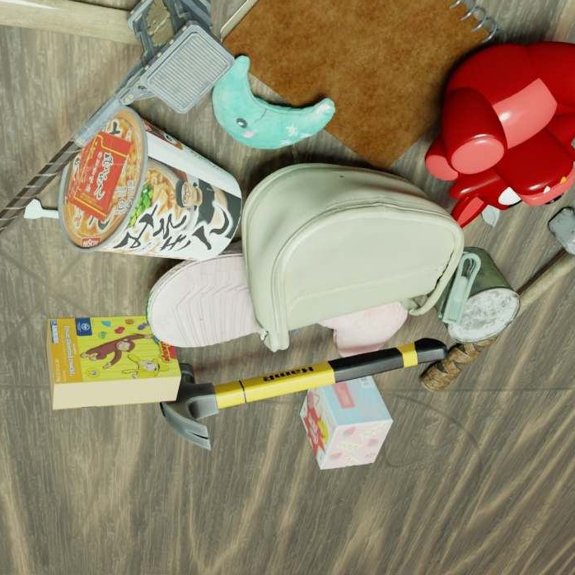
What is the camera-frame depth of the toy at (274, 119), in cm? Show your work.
Edge pixels: (218, 80), (318, 132)
True size across the view ≈ 9.8 cm
Size in pixels = sqrt((318 - 218)^2 + (132 - 80)^2) = 113 px
Focal length ≈ 760 px
Distance = focal length * true size / size in pixels = 760 * 9.8 / 113 = 65.9 cm
